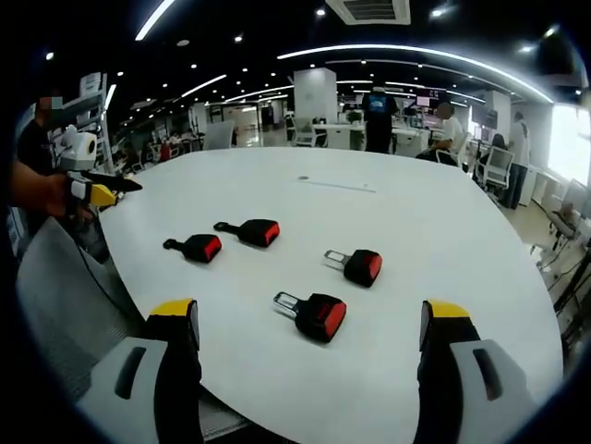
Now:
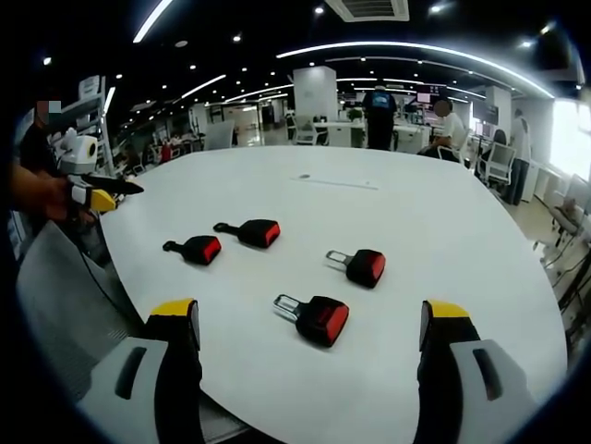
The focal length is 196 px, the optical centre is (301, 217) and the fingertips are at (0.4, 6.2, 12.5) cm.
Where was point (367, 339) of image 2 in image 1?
[364, 337]
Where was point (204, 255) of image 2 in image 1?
[205, 253]
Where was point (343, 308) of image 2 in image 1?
[341, 305]
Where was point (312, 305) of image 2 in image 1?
[311, 302]
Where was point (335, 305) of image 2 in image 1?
[333, 302]
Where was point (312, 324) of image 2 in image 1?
[311, 321]
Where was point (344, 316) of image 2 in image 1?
[342, 313]
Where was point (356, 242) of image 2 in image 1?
[354, 242]
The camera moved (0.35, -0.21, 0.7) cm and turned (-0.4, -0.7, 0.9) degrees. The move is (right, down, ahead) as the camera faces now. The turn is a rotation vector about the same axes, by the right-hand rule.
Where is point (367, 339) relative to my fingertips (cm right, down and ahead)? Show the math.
Same point in image 1: (364, 337)
Lens distortion: too large to triangulate
Depth by eye: about 17.7 cm
Right of the camera: about 7.3 cm
Down from the camera: about 13.5 cm
From the fingertips = (right, down, depth) - fingertips = (7.3, 13.5, 17.7) - (0.4, 6.2, 12.5) = (6.9, 7.3, 5.2) cm
Between the fingers? no
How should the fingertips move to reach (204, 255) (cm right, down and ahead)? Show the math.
Same point in image 1: (205, 253)
Lens distortion: small
With the camera's turn undone = (205, 253) rotated by (0.4, 0.7, -0.9) degrees = (209, 253)
Parallax in x = 209 - 204 = 5 px, too small to triangulate
Depth by eye: about 29.8 cm
Right of the camera: about -16.3 cm
Down from the camera: about 6.5 cm
From the fingertips = (right, down, depth) - fingertips = (-16.3, 6.5, 29.8) - (0.4, 6.2, 12.5) = (-16.7, 0.3, 17.3) cm
Between the fingers? no
